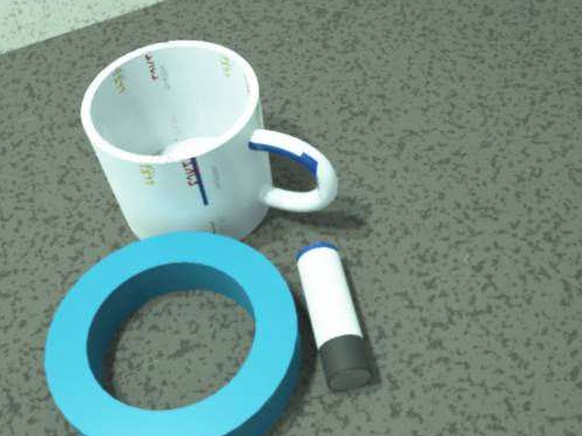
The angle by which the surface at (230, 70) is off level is 90 deg.
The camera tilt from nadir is 39 deg.
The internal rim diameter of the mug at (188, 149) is 3.0 in.
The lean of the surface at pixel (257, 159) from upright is 1 deg.
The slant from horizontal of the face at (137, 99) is 89 deg.
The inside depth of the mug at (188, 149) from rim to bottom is 2.5 in.
